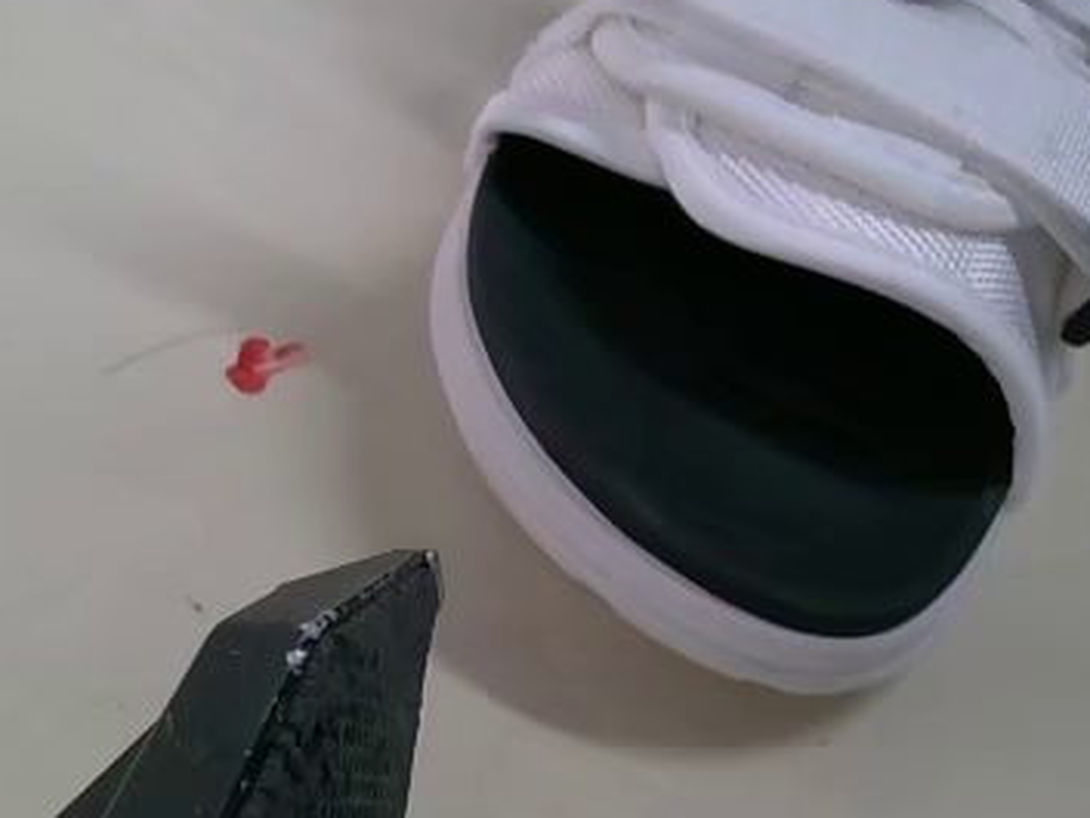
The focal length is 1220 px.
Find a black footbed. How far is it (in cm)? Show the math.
Pixel: (764, 421)
Opposite edges: (471, 288), (983, 535)
Size in pixels = √((983 - 471)² + (535 - 288)²) = 568 px
Real size ≈ 8.2 cm
Distance from the camera = focal length · real size / size in pixels = 1220 · 8.2 / 568 = 17.6 cm
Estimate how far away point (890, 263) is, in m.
0.164
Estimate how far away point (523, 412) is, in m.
0.169
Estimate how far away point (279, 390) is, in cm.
19.9
